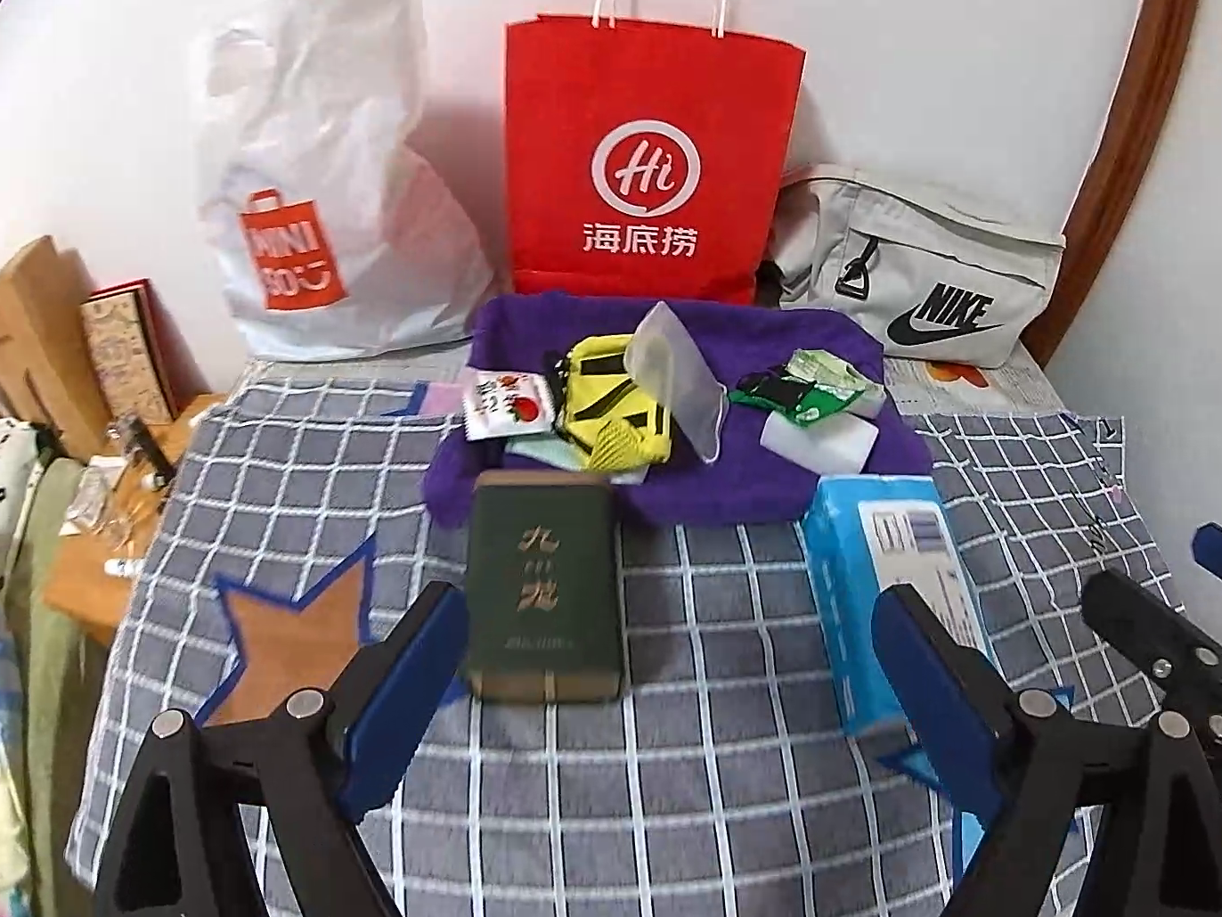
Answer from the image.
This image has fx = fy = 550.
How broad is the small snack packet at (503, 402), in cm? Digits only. 6.5
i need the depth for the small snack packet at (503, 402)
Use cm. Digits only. 37.4
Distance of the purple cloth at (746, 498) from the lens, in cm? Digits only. 35.1
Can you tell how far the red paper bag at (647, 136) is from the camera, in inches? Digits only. 14.9
